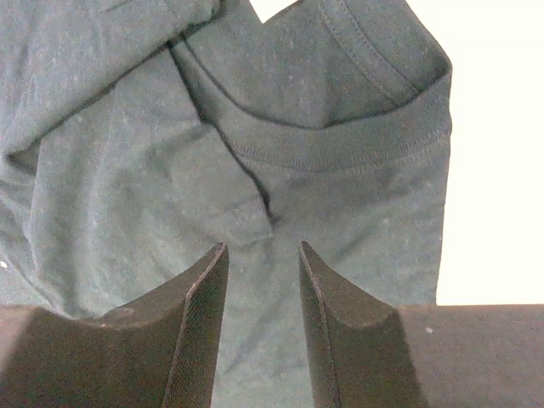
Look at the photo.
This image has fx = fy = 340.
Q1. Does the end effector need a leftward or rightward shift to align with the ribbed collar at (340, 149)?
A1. Hmm, right.

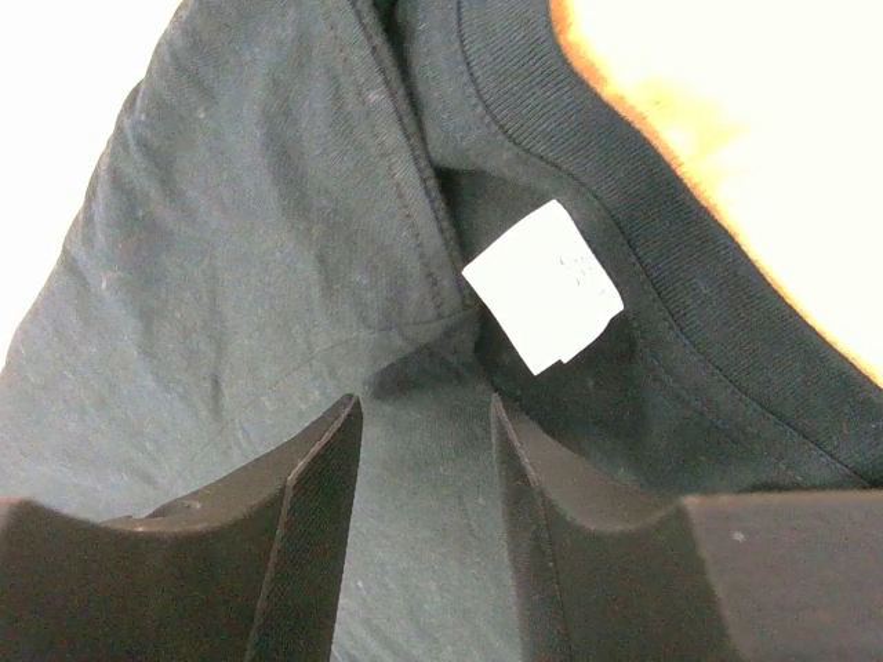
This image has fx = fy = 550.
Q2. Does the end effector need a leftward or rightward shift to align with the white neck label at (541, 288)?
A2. Hmm, right.

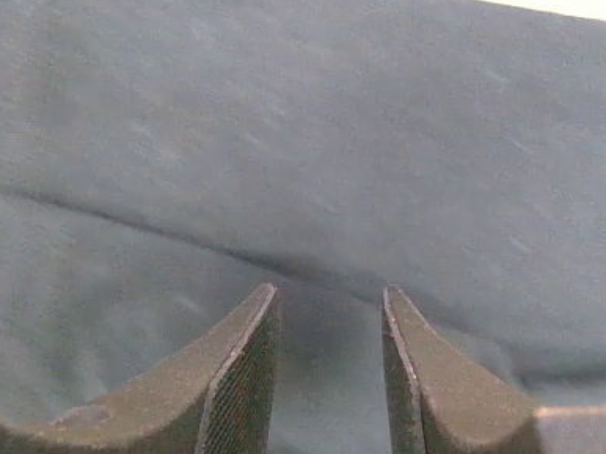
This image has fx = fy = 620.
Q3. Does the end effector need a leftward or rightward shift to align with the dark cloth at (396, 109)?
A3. Hmm, right.

